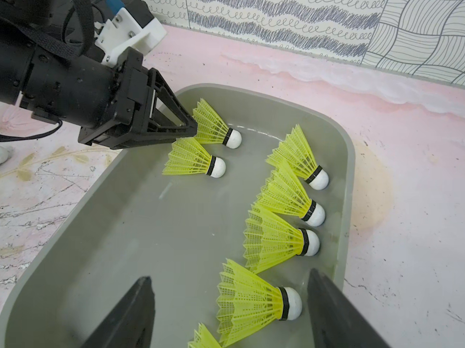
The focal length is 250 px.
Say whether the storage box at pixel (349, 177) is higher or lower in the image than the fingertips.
higher
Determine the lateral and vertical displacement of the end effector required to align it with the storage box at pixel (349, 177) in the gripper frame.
13 cm right; 6 cm down
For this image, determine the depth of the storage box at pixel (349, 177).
26 cm
